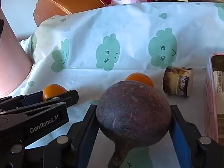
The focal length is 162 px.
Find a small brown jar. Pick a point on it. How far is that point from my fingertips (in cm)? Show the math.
Where the fingertips would meet: at (133, 111), depth ≈ 12.9 cm
Small brown jar: at (178, 81), depth ≈ 17.2 cm
Ahead = object depth − fingertip depth = 17.2 − 12.9 = 4.3 cm
Right of the fingertips ≈ 4.9 cm
Down from the fingertips ≈ -2.0 cm
Distance = √(ahead² + right² + down²) = √(4.3² + 4.9² + (-2.0)²) = 6.8 cm
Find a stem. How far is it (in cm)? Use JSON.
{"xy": [133, 117], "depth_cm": 8.7}
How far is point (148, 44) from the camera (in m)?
0.248
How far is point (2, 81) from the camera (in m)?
0.251
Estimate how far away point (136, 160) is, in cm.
13.5
